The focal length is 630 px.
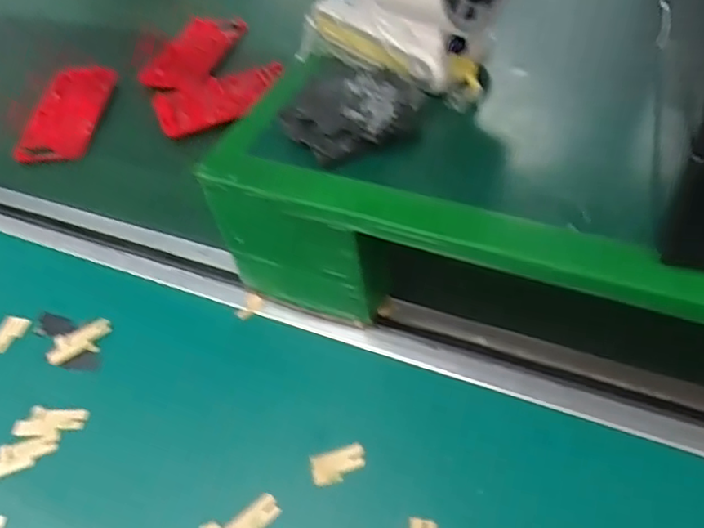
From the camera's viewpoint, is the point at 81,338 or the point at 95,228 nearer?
the point at 81,338

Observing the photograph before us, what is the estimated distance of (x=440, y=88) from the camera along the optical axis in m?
0.34

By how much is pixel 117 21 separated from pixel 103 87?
21.09 inches

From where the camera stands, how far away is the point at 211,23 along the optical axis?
638 mm

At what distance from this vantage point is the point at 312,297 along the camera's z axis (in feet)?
1.25

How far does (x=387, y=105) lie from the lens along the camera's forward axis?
329mm

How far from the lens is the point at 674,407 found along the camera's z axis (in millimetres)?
340

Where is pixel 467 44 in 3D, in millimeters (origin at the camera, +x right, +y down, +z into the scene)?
(63, -119, 344)

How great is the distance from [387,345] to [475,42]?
18.4cm

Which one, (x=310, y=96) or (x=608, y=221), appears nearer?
(x=310, y=96)

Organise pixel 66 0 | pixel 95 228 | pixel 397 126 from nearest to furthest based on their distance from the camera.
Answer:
pixel 397 126
pixel 95 228
pixel 66 0

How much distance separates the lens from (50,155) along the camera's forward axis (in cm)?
53.8

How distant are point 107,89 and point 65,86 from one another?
45mm

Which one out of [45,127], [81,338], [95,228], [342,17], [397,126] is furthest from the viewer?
[45,127]

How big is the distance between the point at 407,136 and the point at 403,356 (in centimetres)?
14.1

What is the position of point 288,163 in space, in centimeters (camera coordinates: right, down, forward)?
(-3.3, -5.2, 32.7)

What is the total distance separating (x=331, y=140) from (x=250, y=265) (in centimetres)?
10.1

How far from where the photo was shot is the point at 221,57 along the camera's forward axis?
1.969 ft

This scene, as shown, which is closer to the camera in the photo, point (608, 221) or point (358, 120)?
point (358, 120)

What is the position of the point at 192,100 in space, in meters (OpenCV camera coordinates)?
(-0.140, -0.144, 0.556)

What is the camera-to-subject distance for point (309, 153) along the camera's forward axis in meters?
0.33

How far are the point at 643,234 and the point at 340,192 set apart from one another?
11.42 inches

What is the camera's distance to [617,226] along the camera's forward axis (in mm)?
502
